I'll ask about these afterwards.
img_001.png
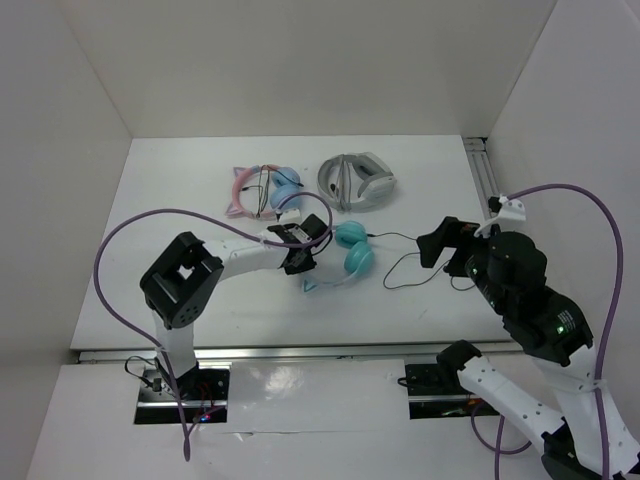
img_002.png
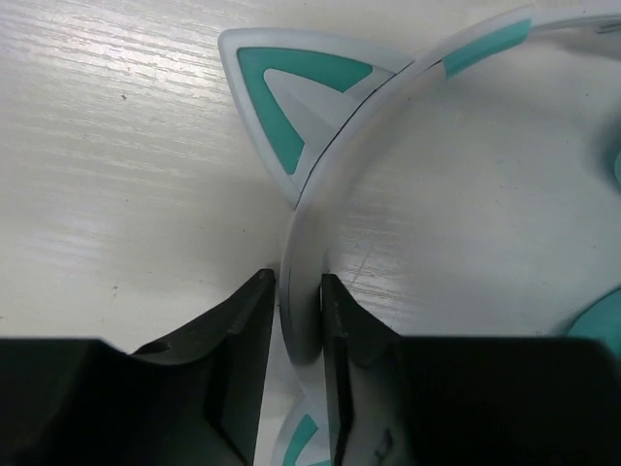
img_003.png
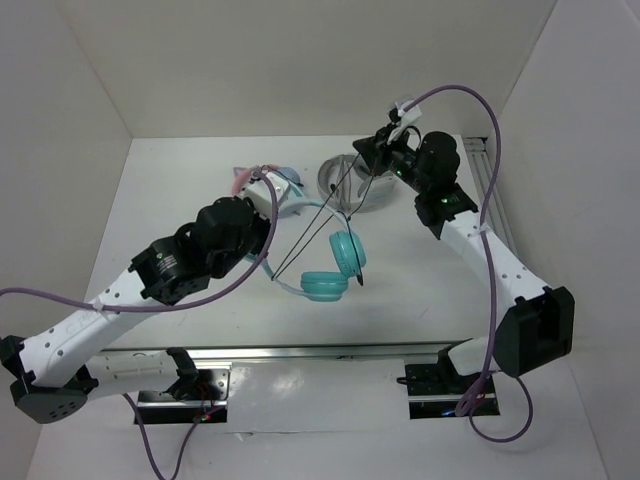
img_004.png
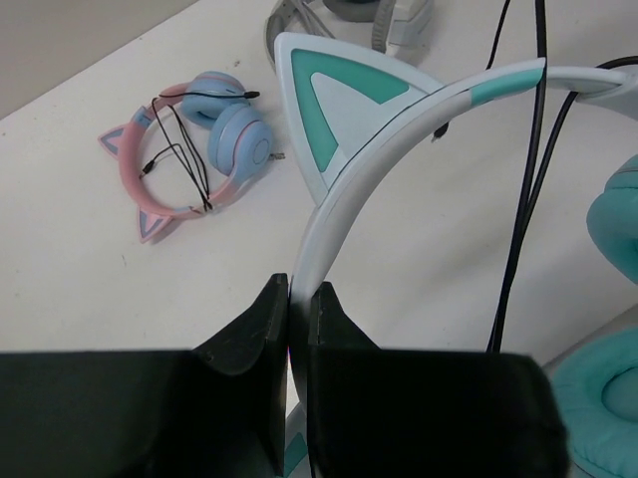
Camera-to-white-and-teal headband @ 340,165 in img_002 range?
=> 13cm
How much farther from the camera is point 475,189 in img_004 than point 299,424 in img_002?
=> 30cm
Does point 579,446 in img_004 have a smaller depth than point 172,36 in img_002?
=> no
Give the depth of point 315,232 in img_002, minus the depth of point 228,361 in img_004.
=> 7cm
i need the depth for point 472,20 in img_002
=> 13cm
